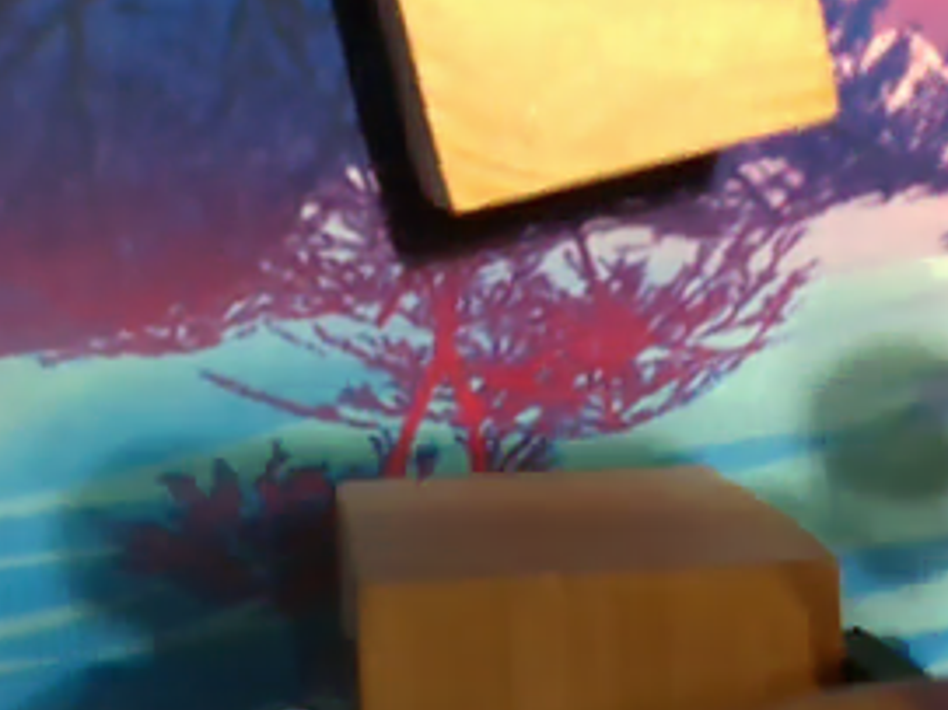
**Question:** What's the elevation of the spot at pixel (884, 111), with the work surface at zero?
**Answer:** 0.0 inches

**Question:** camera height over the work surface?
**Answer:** 9.4 inches

